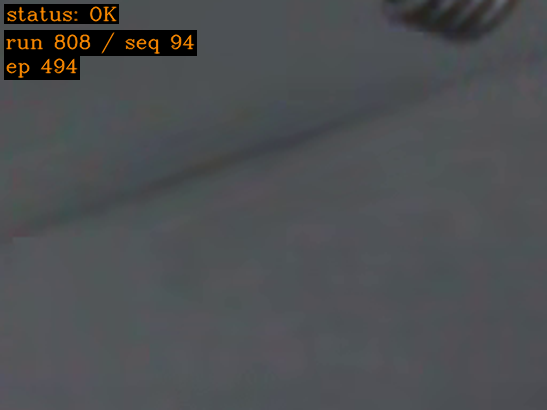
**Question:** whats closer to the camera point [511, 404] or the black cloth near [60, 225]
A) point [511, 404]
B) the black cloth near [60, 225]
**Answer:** A)

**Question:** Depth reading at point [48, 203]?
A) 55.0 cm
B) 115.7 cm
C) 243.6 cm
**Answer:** A)

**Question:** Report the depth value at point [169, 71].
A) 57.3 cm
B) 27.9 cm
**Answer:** A)

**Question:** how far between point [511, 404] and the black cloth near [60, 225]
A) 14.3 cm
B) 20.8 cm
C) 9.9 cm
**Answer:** B)

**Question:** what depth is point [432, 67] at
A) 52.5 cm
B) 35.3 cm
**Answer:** A)

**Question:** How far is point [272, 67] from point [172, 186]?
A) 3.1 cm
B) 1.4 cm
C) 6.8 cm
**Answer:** C)

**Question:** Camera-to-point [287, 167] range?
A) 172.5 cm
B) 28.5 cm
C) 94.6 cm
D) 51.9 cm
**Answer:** D)

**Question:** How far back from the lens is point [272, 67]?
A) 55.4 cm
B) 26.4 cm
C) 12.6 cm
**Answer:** A)

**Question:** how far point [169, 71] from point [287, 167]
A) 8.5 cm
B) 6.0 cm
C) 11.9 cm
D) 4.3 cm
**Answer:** A)

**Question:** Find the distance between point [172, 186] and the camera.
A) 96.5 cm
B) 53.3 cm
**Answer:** B)

